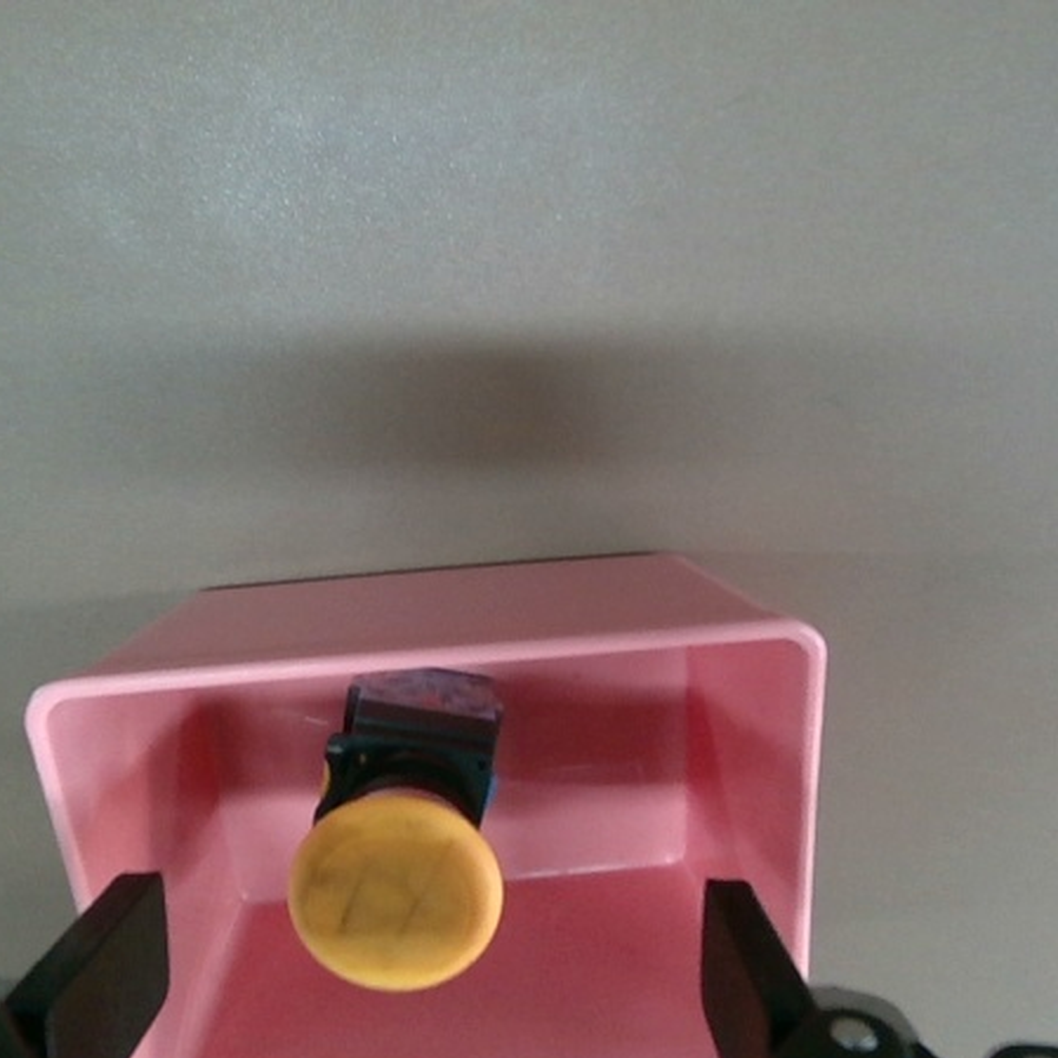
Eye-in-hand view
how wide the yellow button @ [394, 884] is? About 3.8 cm.
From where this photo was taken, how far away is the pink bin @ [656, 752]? Close to 25.2 cm.
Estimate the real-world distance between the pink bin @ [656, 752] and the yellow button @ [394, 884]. approx 10.8 cm
